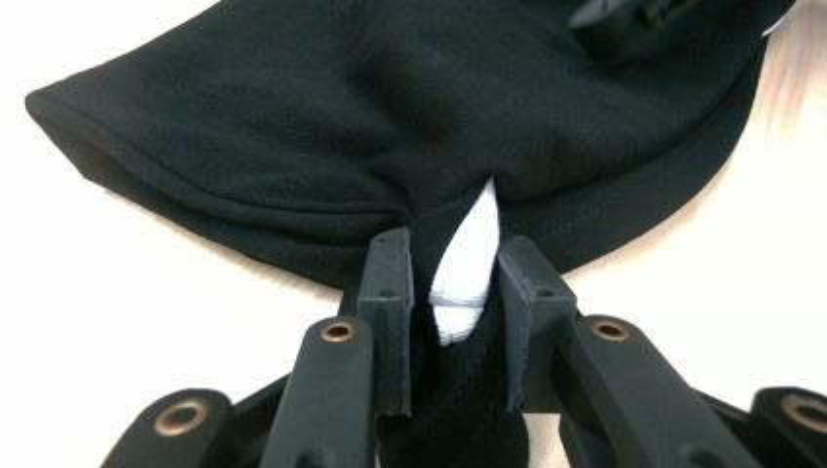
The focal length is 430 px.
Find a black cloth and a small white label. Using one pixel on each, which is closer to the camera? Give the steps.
Black cloth: at (410, 108), depth ≈ 15.5 cm
Small white label: at (467, 264), depth ≈ 10.4 cm
Depths: 10.4 < 15.5
Closer to the camera: small white label
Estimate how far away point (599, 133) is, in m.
0.14
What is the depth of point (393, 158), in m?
0.14
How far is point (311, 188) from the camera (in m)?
0.13
